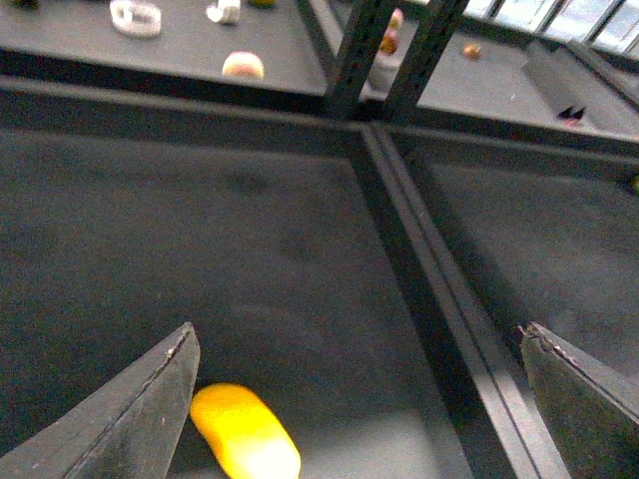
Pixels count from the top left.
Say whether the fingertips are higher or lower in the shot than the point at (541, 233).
lower
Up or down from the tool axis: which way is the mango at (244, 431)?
down
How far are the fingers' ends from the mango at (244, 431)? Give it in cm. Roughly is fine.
30
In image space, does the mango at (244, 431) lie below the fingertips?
yes
